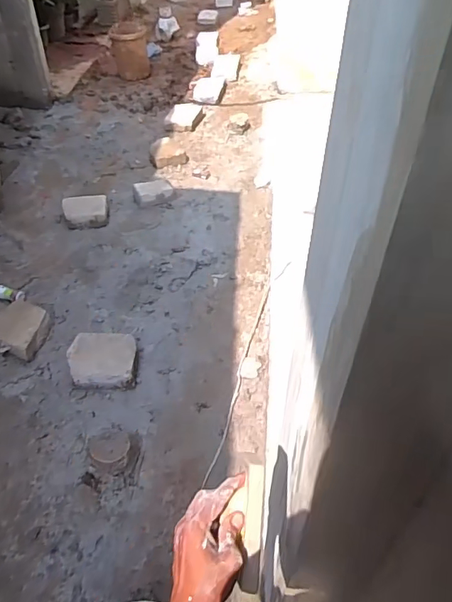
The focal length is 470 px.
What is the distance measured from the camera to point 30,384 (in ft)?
5.184

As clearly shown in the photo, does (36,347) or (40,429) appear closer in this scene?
(40,429)

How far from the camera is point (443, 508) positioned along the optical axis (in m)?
0.541

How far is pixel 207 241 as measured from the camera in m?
2.192

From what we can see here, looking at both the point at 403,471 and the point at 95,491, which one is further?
the point at 95,491

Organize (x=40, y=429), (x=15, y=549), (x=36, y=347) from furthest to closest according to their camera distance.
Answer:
1. (x=36, y=347)
2. (x=40, y=429)
3. (x=15, y=549)

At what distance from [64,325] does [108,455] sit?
2.135 feet

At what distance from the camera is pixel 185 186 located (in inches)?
101.26

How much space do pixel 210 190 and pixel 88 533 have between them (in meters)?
1.787

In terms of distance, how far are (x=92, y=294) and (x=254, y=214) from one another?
2.890 ft

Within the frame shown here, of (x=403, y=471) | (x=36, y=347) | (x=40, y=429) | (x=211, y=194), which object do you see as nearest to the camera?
(x=403, y=471)

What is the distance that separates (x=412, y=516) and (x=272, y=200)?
186.7 cm

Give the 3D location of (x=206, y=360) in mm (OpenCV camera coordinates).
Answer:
(-69, 212, 1661)

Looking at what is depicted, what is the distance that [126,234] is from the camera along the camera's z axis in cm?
221.9

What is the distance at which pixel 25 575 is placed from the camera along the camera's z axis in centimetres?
114.4

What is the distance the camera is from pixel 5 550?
1.211 metres

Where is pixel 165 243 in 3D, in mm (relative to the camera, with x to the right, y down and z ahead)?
(-277, -263, 2165)

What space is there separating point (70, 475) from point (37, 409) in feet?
0.892

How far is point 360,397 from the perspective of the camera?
1.256 feet

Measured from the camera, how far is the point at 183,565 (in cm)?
49.7

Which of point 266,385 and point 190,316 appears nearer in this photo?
point 266,385

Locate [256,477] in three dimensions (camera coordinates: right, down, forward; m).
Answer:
(0.035, 0.206, 0.548)

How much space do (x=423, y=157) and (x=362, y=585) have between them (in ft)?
2.346
